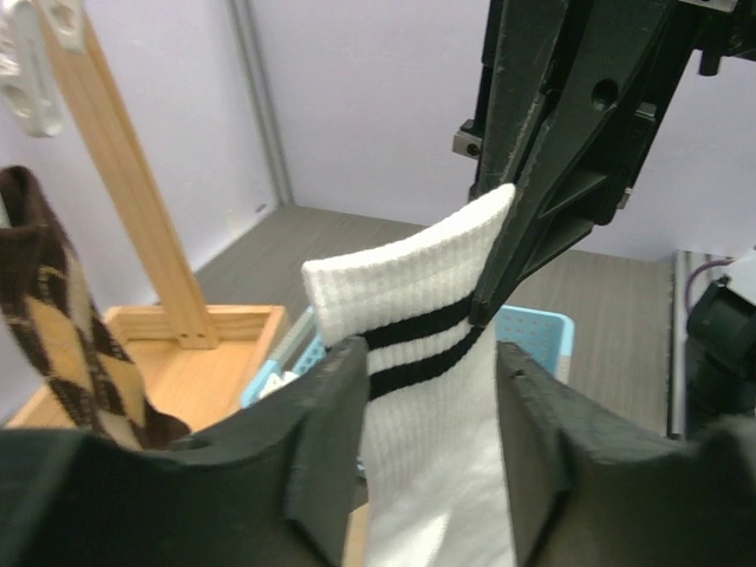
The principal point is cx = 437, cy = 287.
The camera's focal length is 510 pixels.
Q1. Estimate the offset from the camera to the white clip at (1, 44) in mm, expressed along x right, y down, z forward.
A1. (-166, -92, 193)

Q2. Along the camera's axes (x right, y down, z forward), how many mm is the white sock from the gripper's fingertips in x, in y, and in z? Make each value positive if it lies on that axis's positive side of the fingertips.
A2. (-11, -16, -4)

